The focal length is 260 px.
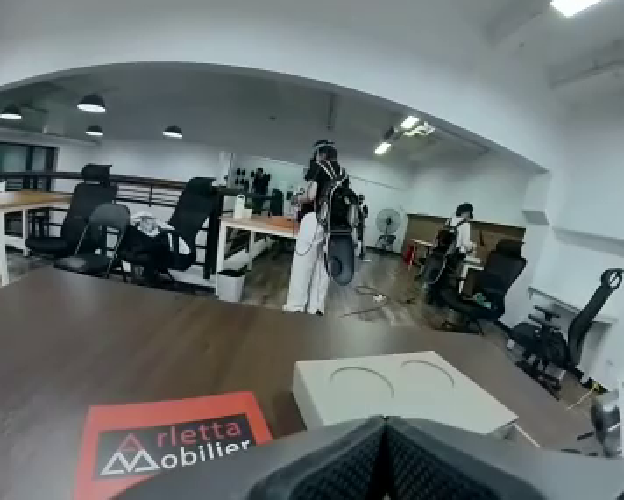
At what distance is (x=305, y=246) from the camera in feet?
7.072

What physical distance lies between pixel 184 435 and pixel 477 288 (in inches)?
107.89

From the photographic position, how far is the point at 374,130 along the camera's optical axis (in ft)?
17.266

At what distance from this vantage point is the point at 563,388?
140.9 cm

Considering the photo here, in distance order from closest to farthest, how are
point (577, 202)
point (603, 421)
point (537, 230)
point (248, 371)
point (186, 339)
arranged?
point (603, 421), point (248, 371), point (186, 339), point (577, 202), point (537, 230)

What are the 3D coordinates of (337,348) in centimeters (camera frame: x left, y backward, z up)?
(-4.2, -46.8, -18.1)

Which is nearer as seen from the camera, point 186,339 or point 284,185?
point 186,339

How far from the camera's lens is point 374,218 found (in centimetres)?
561.1

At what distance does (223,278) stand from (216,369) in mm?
2078

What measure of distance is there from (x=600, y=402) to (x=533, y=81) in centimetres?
354.6

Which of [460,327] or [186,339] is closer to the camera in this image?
[186,339]

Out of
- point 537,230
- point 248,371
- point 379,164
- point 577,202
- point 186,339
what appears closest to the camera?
point 248,371

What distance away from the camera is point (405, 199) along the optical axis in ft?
18.916

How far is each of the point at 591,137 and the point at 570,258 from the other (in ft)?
4.523

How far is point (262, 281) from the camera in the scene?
3.154 meters

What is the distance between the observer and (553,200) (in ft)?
7.208

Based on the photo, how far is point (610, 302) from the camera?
1.423m

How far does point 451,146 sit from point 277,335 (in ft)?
19.150

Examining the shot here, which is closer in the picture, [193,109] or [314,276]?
[314,276]

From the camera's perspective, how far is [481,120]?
2199 mm

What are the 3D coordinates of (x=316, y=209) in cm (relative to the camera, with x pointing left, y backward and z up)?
(-2.9, -205.6, 30.8)

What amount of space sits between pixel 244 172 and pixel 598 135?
592.3 centimetres

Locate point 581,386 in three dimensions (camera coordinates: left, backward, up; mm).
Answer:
(-2437, -1423, -1218)
